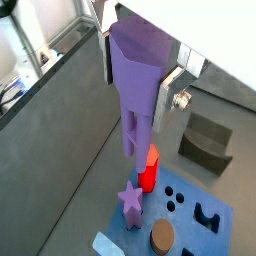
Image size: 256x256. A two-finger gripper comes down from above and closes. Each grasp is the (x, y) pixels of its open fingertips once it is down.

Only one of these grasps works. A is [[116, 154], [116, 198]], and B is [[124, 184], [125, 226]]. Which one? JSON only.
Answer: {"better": "B", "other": "finger_hits_object"}

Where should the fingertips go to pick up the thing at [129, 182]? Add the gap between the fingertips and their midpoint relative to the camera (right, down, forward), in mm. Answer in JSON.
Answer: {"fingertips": [[114, 207], [148, 199]], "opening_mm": 65, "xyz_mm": [12, 105, 292]}

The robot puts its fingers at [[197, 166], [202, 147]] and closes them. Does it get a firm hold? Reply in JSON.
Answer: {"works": true}

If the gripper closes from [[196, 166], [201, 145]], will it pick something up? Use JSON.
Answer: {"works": true}

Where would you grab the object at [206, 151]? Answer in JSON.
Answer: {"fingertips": [[199, 168], [205, 147]]}

